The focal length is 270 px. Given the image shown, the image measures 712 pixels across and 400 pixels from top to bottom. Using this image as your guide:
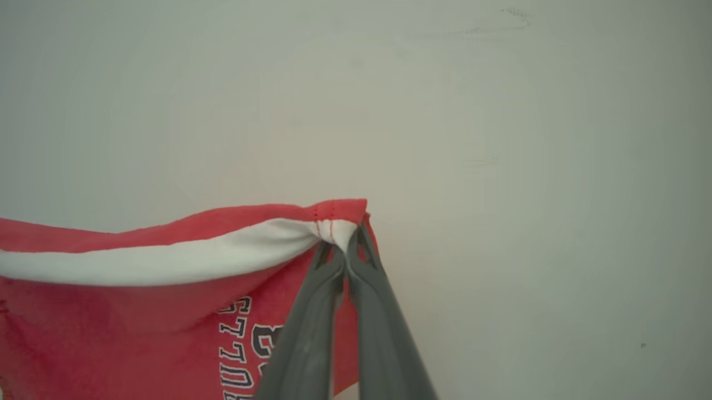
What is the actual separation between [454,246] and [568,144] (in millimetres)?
162

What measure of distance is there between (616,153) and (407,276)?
262 millimetres

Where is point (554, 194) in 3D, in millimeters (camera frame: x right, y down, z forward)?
(215, -29, 289)

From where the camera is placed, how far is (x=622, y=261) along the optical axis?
280mm

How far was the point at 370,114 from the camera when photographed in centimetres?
31.6

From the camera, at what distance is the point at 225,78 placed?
0.336 metres

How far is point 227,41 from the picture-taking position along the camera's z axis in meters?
0.325

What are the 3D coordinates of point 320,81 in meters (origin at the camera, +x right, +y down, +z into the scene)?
(-0.042, -0.164, 0.316)

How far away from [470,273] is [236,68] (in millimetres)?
375

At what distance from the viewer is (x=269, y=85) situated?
12.91 inches

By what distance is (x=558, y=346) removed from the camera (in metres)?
0.301

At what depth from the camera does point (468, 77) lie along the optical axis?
0.290 meters

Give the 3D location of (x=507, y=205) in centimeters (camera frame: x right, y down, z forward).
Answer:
(16.8, -1.7, 30.0)

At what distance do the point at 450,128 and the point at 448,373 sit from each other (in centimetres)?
29.0

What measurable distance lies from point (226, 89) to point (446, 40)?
26.8 cm

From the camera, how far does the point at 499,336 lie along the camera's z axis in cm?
31.3

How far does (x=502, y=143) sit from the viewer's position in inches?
11.67

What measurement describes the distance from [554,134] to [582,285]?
16.7cm
